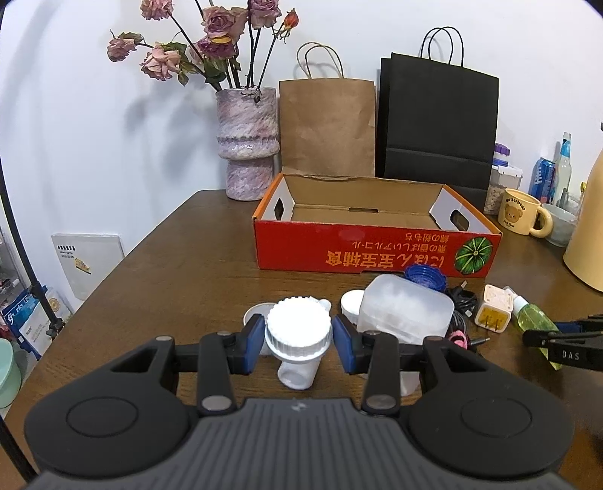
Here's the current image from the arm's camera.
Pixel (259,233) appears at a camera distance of 33.7 centimetres.
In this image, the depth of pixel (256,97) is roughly 47.4 centimetres.
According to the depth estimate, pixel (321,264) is 35.4 centimetres from the camera.
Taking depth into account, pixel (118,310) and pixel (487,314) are 42.5 centimetres apart.
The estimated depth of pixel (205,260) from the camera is 38.7 centimetres.
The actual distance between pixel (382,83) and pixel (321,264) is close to 43.7 centimetres.
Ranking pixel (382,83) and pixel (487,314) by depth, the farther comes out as pixel (382,83).
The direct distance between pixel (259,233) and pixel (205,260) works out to 10.6 centimetres.
